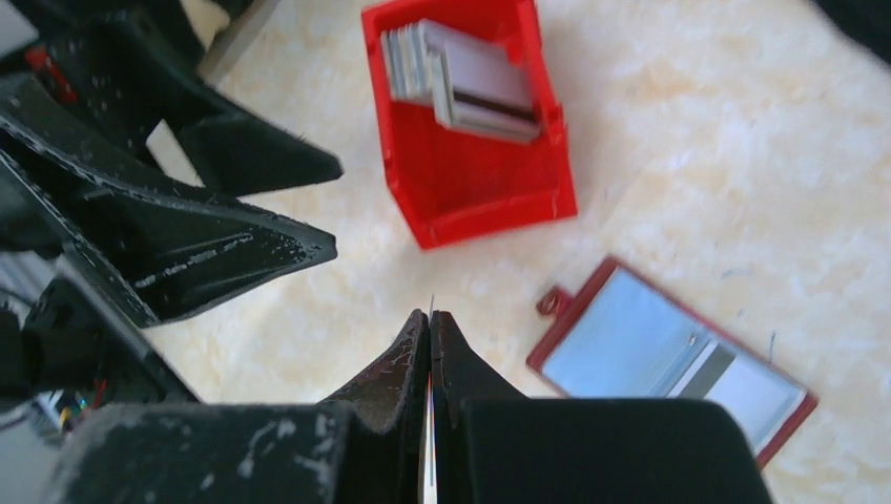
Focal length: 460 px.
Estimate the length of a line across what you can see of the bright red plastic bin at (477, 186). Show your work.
True span ≈ 12.1 cm
Edges: (379, 129), (557, 102)
Apparent span = √((557 − 379)² + (129 − 102)²) = 180 px
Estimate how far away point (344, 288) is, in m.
0.398
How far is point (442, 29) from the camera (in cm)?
34.4
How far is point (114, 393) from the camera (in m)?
0.443
